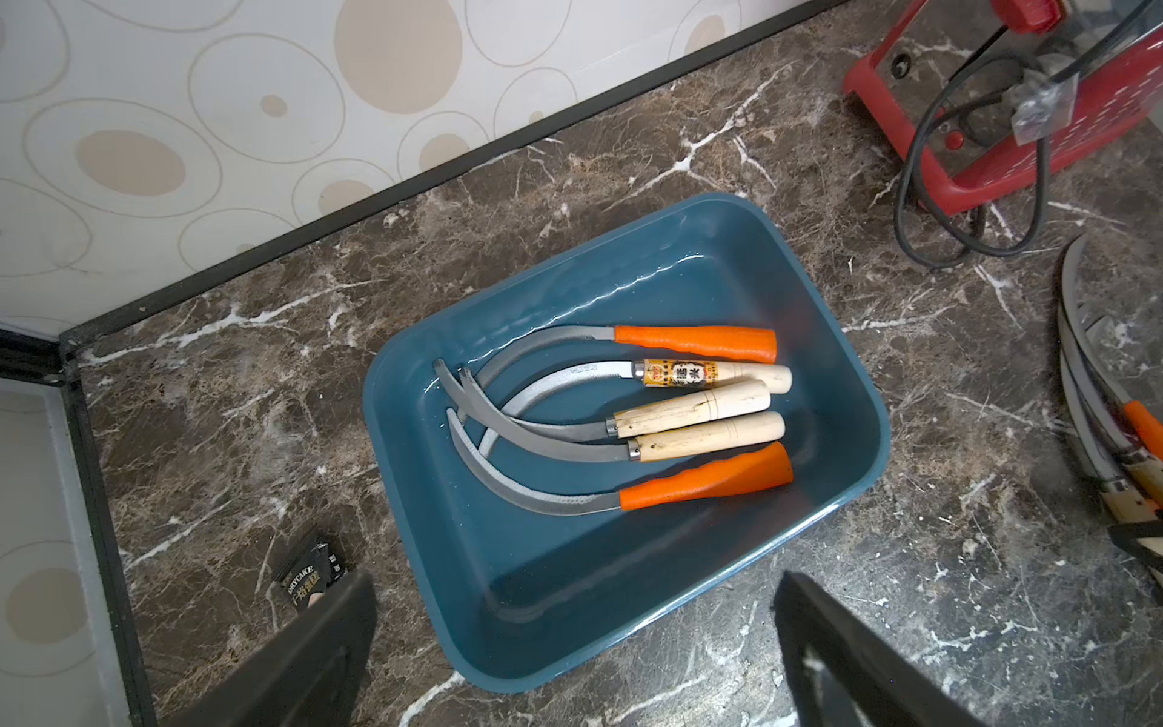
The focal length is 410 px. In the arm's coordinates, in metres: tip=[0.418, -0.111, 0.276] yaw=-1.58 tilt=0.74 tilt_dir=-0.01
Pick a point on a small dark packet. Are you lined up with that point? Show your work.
Small dark packet: at (312, 569)
Going straight down, the gripper lands at: (576, 515)
Error right in the image ≈ -0.206 m
Error up in the image ≈ -0.035 m
Image right, in the arm's axes = (cos(yaw), sin(yaw)) = (cos(-1.58), sin(-1.58)) = (-0.009, -1.000)
Image up, in the arm's axes = (-sin(yaw), cos(yaw)) = (1.000, -0.009)
Move = error right × image right + error up × image up = -0.206 × (-0.009, -1.000) + (-0.035) × (1.000, -0.009) = (-0.033, 0.206) m
Target = tip + move = (0.418, -0.111) + (-0.033, 0.206) = (0.385, 0.095) m
Distance to move = √((-0.033)² + 0.206²) = 0.209 m
Lined up (within 0.02 m)? 0.209 ≥ 0.02, so no
